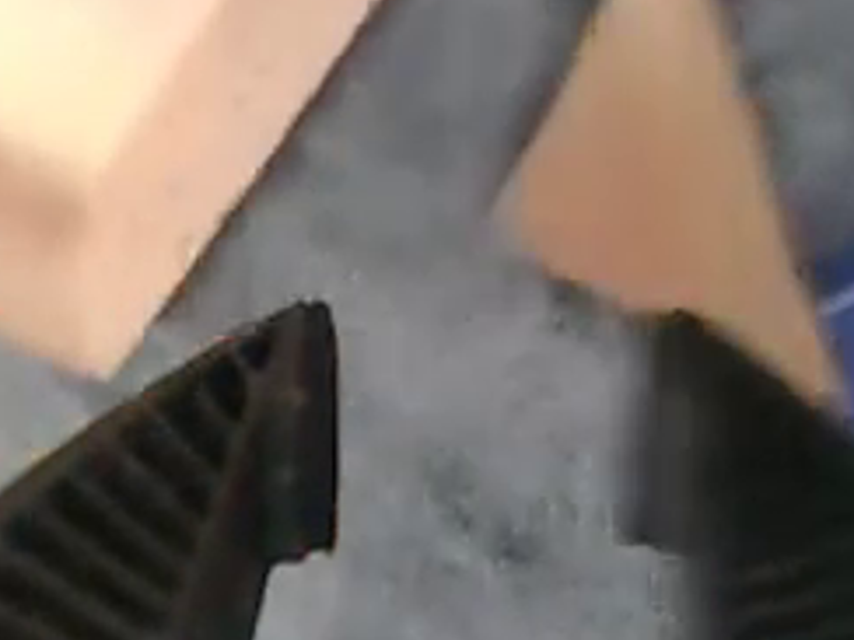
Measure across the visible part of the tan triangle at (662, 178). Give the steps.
True size ≈ 2.4 cm
Edge pixels: (509, 226), (763, 148)
Size in pixels = √((763 - 509)² + (226 - 148)²) = 266 px
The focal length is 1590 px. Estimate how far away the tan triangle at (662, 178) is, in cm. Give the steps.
Distance = focal length × true size / size in pixels = 1590 × 2.4 / 266 = 14.3 cm
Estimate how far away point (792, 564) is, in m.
0.099
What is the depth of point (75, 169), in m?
0.142
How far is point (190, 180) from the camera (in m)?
0.140
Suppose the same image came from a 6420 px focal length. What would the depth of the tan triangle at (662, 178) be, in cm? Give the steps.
Distance = focal length × true size / size in pixels = 6420 × 2.4 / 266 = 57.9 cm
